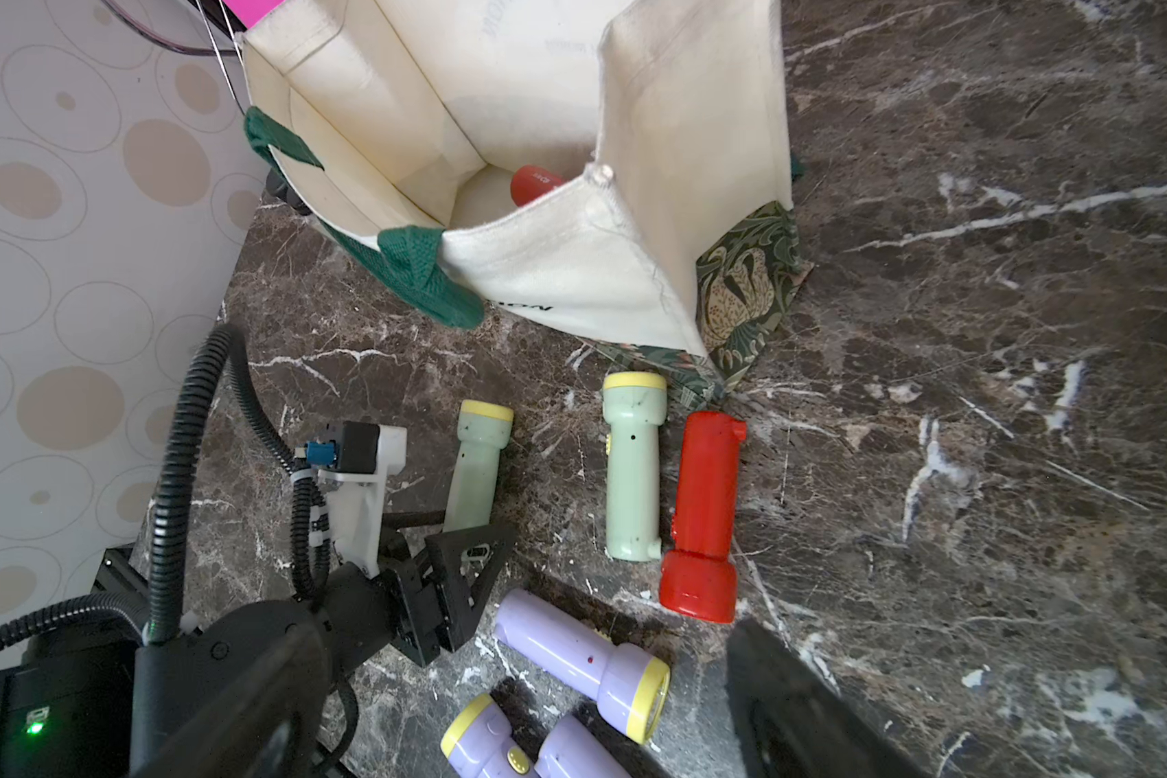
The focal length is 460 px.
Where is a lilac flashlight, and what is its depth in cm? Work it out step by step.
Location: (620, 676)
Edge pixels: (498, 611), (661, 708)
Size in pixels = sqrt((661 - 498)**2 + (708 - 611)**2) = 190 px
Actual size ~ 12.1 cm
Distance from the camera = focal length * actual size / size in pixels = 460 * 12.1 / 190 = 29.3 cm
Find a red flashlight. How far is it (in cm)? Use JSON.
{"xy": [698, 585], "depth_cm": 27.7}
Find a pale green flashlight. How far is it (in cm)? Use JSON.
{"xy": [633, 391], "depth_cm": 32.0}
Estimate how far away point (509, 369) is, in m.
0.425
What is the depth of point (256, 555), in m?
0.521
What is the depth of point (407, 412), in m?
0.468
